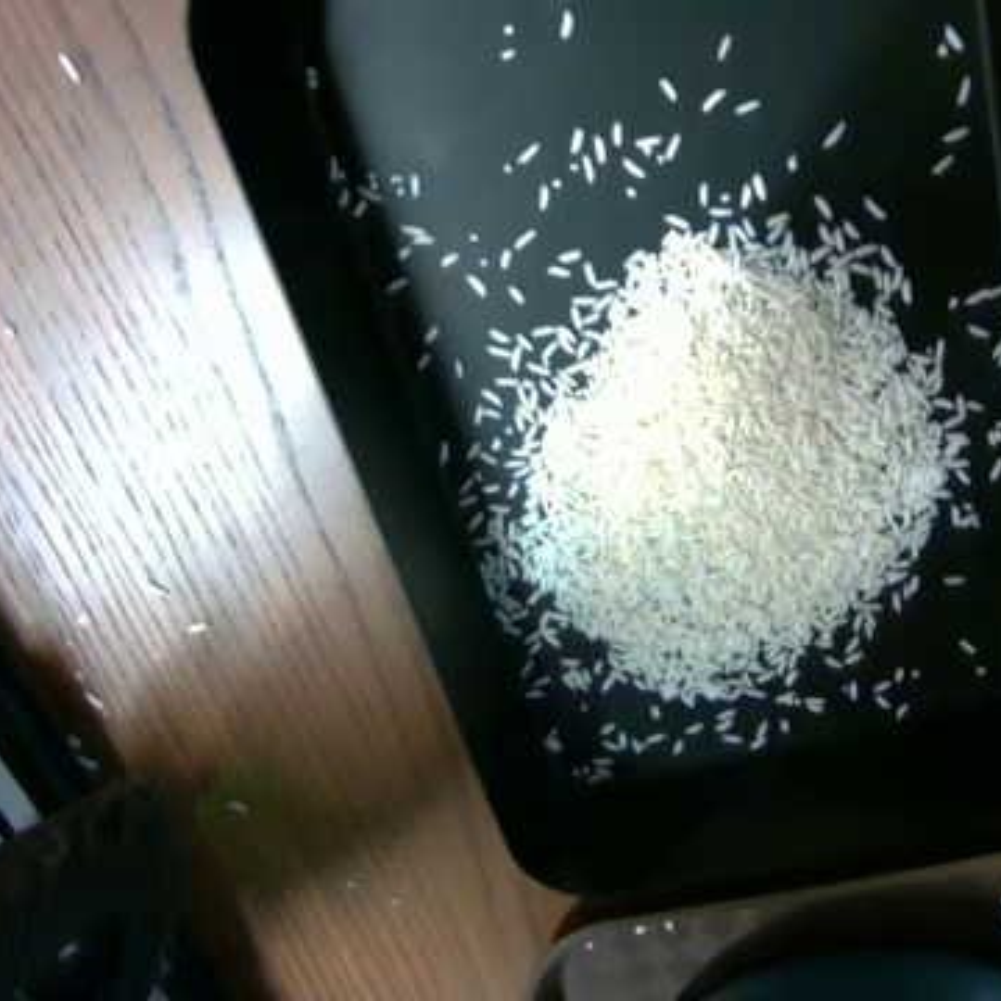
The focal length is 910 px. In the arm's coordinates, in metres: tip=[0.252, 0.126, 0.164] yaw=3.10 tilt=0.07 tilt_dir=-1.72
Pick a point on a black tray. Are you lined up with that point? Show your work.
Black tray: pixel (365, 84)
Where the gripper would land: (590, 392)
Gap right in the picture ~ -0.057 m
Gap up in the picture ~ 0.080 m
Picture right, in the arm's axes = (cos(yaw), sin(yaw)) = (cos(3.10), sin(3.10)) = (-0.999, 0.042)
Picture up, in the arm's axes = (-sin(yaw), cos(yaw)) = (-0.042, -0.999)
Move = gap right * picture right + gap up * picture up = -0.057 * (-0.999, 0.042) + 0.080 * (-0.042, -0.999) = (0.054, -0.082) m
New position = tip + move = (0.252, 0.126) + (0.054, -0.082) = (0.306, 0.044) m
Distance to move = sqrt(0.054**2 + (-0.082)**2) = 0.098 m
Lined up (within 0.02 m)? 0.098 >= 0.02, so no
